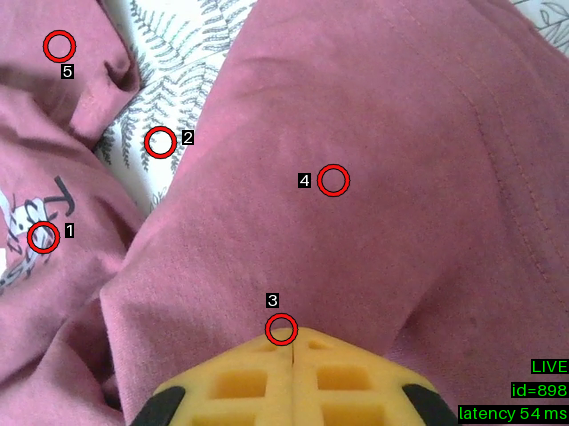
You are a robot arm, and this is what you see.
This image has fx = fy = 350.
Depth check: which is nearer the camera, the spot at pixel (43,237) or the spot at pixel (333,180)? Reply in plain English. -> The spot at pixel (333,180) is in front.
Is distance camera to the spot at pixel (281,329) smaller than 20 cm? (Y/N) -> Y.
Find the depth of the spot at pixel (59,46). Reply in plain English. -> It's about 19.7 cm away.
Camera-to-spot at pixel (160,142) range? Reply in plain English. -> 16.3 cm from the camera.
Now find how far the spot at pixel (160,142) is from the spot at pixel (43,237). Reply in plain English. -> I'd say 6.5 cm.
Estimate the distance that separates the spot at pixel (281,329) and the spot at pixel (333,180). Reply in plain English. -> My estimate is 4.6 cm.
